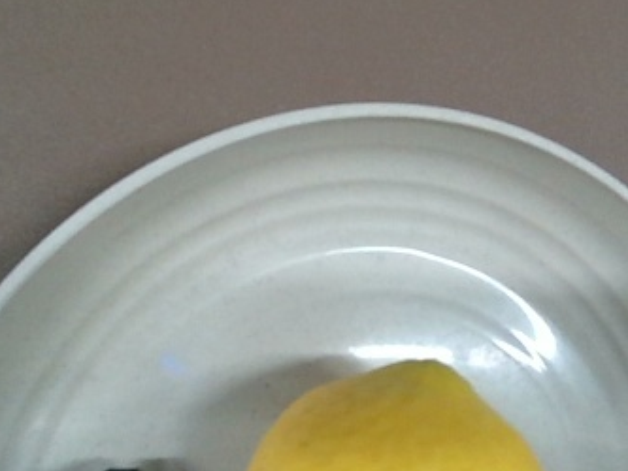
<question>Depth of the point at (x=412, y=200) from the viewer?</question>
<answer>16.4 cm.</answer>
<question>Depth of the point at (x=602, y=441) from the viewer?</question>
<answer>17.5 cm.</answer>
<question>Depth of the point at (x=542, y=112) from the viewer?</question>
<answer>18.9 cm.</answer>
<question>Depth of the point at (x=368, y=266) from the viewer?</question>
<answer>16.6 cm.</answer>
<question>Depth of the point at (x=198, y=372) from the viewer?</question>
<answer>15.6 cm.</answer>
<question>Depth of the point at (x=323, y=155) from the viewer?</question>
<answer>15.6 cm.</answer>
